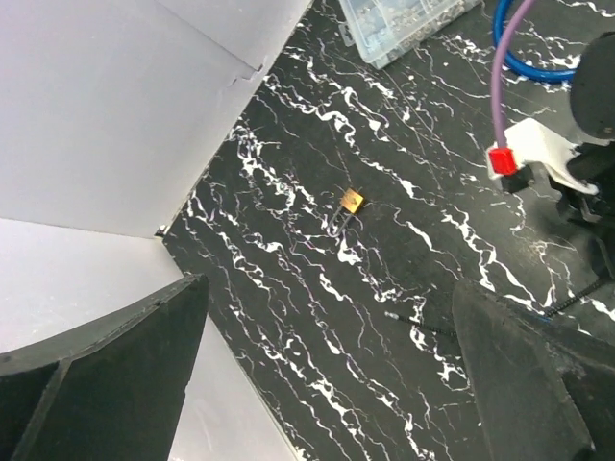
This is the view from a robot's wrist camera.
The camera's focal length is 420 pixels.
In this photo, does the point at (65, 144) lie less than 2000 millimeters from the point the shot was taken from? Yes.
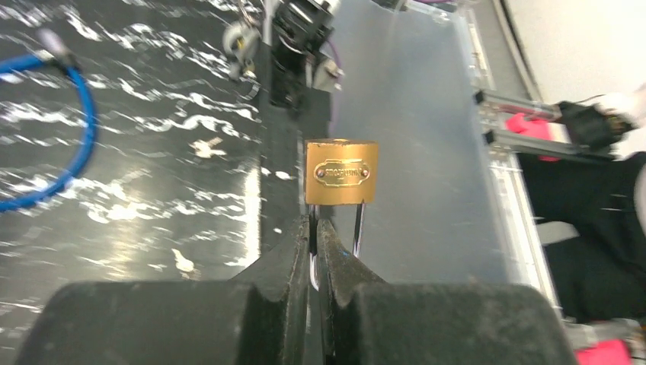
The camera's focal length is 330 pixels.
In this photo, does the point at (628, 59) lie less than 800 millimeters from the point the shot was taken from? No.
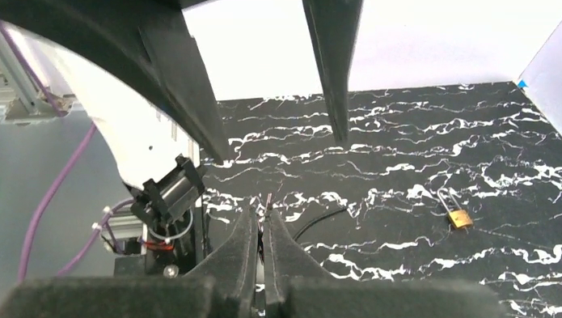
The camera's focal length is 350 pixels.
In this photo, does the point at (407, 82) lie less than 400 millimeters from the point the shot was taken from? No.
